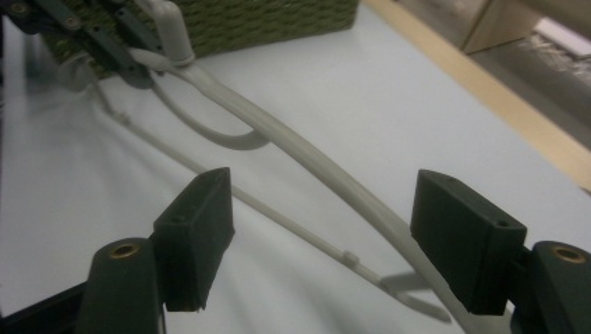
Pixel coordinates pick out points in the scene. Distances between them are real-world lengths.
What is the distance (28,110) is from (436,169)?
16.51 inches

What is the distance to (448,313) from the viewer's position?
8.75 inches

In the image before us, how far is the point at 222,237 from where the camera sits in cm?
8.6

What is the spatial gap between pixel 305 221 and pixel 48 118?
0.278 metres

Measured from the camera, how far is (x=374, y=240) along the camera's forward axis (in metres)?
0.255

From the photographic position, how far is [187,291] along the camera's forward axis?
0.068 metres

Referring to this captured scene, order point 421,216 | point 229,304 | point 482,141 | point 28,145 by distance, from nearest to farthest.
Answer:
point 421,216 → point 229,304 → point 28,145 → point 482,141

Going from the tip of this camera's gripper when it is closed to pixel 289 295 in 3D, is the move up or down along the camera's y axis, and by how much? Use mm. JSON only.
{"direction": "down", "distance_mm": 88}

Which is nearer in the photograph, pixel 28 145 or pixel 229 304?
pixel 229 304

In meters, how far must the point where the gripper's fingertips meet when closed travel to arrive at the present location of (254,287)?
0.145

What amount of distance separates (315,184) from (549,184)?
24.3cm

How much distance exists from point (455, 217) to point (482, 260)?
13mm

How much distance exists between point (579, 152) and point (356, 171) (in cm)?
29.4

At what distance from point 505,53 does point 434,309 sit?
197.8 cm

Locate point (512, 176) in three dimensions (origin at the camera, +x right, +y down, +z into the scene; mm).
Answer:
(224, 9, 310)

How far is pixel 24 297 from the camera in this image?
0.208m

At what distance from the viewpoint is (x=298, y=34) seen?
0.418m

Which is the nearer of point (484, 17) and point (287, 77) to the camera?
point (287, 77)

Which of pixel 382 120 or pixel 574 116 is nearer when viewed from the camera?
pixel 382 120

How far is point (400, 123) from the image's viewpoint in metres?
0.342

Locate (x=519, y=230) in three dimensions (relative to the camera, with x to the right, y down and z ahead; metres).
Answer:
(0.049, 0.014, 0.066)

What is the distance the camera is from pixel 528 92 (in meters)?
1.499

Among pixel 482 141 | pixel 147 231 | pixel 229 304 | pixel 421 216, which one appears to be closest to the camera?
pixel 421 216

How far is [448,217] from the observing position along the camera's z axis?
8.1cm

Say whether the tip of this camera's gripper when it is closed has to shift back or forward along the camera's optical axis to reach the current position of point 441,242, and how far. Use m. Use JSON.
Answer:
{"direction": "back", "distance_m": 0.028}

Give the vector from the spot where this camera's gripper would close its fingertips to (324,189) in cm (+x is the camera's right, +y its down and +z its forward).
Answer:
(1.8, 1.4, 16.7)

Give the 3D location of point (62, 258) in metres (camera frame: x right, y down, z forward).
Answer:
(-0.174, 0.068, 0.225)
